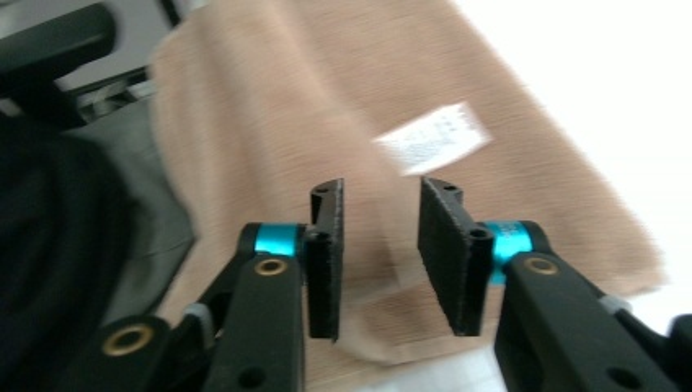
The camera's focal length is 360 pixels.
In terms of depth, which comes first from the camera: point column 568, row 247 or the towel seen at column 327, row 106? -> Point column 568, row 247, by the look of it.
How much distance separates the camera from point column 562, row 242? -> Looks like 16.4 cm.
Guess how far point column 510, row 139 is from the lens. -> It's roughly 19.4 cm from the lens.
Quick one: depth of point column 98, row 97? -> Close to 110.5 cm.
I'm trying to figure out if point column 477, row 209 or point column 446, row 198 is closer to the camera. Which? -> Closer: point column 446, row 198
